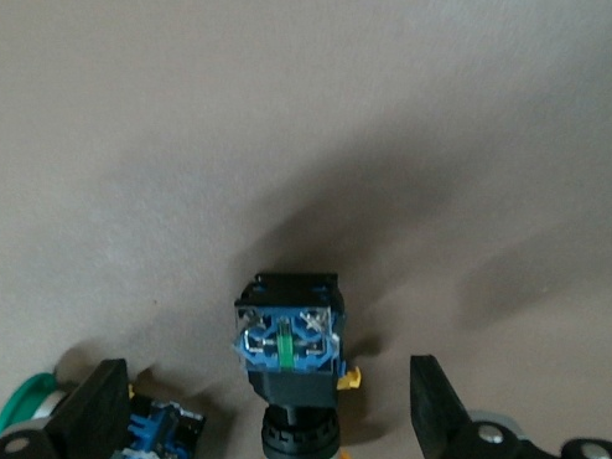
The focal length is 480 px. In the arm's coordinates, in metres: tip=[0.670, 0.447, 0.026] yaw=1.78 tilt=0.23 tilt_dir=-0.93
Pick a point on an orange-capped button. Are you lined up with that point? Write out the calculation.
Orange-capped button: at (288, 352)
Where the gripper would land: (269, 365)
Gap right in the picture ~ 0.007 m
Gap up in the picture ~ 0.008 m
Picture right, in the arm's axes = (cos(yaw), sin(yaw)) = (cos(1.78), sin(1.78)) = (-0.208, 0.978)
Picture up, in the arm's axes = (-sin(yaw), cos(yaw)) = (-0.978, -0.208)
Move = gap right * picture right + gap up * picture up = 0.007 * (-0.208, 0.978) + 0.008 * (-0.978, -0.208) = (-0.009, 0.005) m
Target = tip + move = (0.670, 0.447) + (-0.009, 0.005) = (0.661, 0.452) m
Distance to move = sqrt((-0.009)**2 + 0.005**2) = 0.010 m
Lined up (within 0.02 m)? 0.010 < 0.02, so yes
